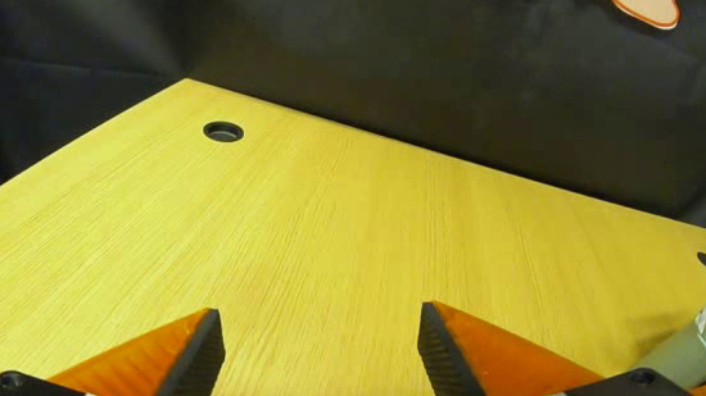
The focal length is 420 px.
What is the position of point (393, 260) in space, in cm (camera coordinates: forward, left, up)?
(37.9, -3.8, -6.7)

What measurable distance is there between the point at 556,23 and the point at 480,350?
55.1 centimetres

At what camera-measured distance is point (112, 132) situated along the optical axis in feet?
1.333

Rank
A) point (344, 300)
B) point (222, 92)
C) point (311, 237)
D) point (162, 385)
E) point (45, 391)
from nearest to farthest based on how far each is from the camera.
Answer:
point (45, 391) < point (162, 385) < point (344, 300) < point (311, 237) < point (222, 92)

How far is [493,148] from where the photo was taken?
62.4 cm

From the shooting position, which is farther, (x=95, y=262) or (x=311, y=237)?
(x=311, y=237)

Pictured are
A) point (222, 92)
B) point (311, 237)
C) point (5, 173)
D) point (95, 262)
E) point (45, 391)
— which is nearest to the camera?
point (45, 391)

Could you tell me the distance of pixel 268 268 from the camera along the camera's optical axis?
1.060ft

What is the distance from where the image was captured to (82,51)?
0.507 meters

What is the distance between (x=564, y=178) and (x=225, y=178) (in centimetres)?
55.6

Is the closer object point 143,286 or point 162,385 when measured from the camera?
point 162,385

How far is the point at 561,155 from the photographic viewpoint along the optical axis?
0.623 metres

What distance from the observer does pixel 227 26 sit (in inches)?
20.47

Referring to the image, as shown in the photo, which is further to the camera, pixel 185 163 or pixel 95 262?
pixel 185 163

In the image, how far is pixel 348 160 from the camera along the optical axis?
0.524 metres

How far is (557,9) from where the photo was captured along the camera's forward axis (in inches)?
18.56

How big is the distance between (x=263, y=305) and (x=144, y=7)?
50.5 centimetres

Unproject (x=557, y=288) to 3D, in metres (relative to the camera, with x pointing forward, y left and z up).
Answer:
(0.399, -0.221, -0.119)

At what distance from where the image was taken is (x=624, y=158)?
614 mm

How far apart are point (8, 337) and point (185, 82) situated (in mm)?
510

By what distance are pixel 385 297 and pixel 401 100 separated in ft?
1.190

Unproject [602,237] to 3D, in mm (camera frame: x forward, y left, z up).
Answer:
(529, -368, -80)

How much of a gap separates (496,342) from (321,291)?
0.208 meters
